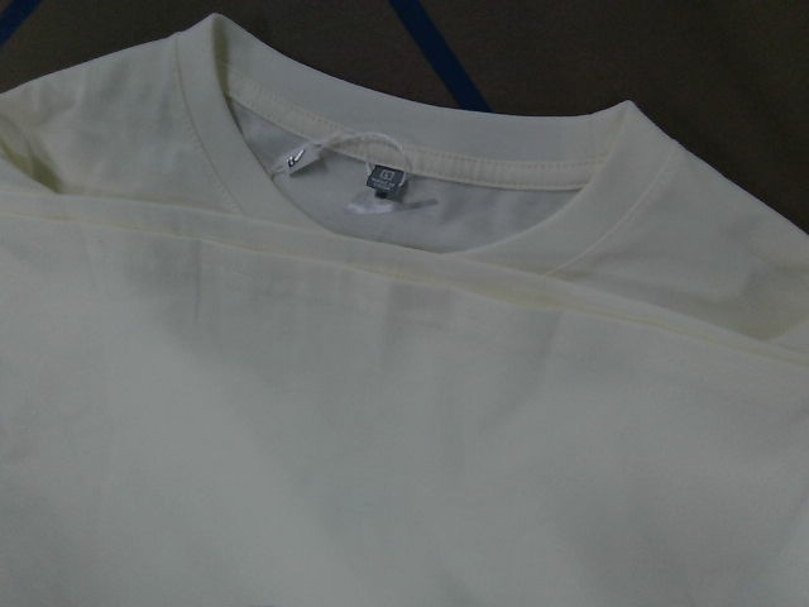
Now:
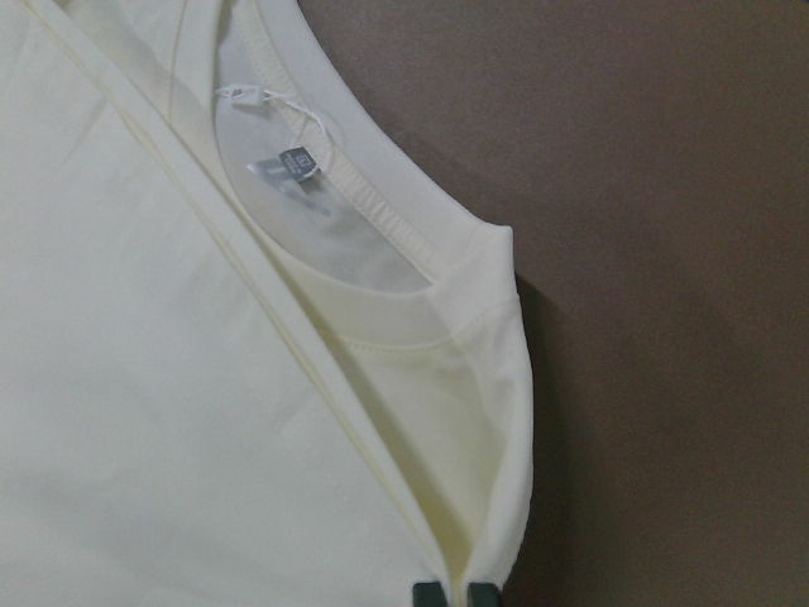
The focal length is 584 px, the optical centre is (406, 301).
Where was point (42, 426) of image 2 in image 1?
out of view
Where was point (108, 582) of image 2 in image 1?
out of view
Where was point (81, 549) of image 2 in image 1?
out of view
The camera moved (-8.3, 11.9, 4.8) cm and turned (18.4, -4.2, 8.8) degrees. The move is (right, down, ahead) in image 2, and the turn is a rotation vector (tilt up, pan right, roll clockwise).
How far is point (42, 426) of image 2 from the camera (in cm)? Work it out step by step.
In image 1: out of view, so can't triangulate
Depth by eye ≈ 28.1 cm
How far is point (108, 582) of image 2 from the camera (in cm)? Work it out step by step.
In image 1: out of view, so can't triangulate
Depth by eye ≈ 26.3 cm
